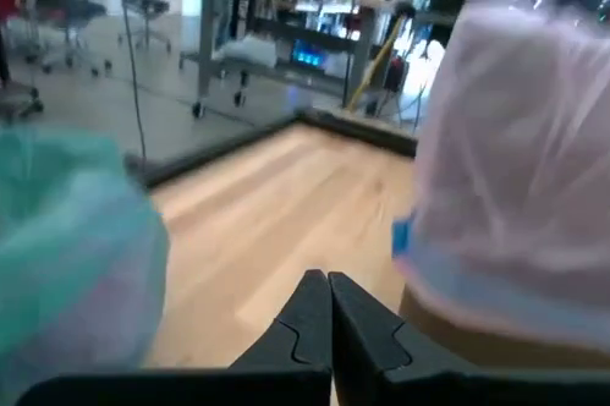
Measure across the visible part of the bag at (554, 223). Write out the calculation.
Real span ≈ 13.1 cm
Opposite edges: (531, 338), (593, 35)
Apparent span = √((593 − 531)² + (338 − 35)²) = 309 px
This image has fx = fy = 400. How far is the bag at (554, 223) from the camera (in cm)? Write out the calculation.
Depth = focal length × real span ÷ apparent span = 400 × 13.1 ÷ 309 = 17.0 cm
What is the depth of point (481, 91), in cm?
16.9
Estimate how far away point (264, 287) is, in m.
0.336
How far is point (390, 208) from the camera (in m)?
0.487
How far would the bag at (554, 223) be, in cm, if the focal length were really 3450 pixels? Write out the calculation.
Depth = focal length × real span ÷ apparent span = 3450 × 13.1 ÷ 309 = 146.3 cm
